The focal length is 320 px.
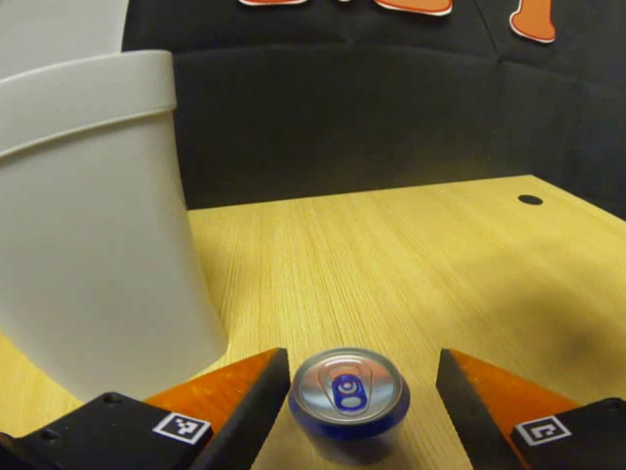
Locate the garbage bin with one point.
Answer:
(66, 241)

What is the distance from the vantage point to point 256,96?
0.472 m

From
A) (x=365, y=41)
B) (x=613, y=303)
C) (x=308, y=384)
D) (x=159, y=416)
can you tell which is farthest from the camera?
(x=365, y=41)

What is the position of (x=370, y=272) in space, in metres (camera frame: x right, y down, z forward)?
(0.075, 0.057, 0.413)

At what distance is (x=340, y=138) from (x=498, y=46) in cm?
38.4

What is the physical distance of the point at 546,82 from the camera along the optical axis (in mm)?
490

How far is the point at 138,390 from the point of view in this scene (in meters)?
0.249

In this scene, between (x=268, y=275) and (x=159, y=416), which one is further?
(x=268, y=275)

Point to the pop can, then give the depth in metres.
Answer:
(349, 402), 0.125 metres

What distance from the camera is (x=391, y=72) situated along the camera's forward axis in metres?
0.468

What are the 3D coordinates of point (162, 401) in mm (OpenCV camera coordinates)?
(-58, 70, 93)

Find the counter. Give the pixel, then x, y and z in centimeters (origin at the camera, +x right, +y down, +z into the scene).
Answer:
(443, 271), at (17.0, 5.7, 39.5)

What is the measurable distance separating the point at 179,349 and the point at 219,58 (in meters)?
0.451

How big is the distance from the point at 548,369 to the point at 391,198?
469 mm

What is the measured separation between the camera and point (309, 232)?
20.45 inches

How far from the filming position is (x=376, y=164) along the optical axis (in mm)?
605

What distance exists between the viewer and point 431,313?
329 mm

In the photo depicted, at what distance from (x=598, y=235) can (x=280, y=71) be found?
25.40 inches

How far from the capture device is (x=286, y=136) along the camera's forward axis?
0.534m

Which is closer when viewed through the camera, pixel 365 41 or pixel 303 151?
pixel 365 41
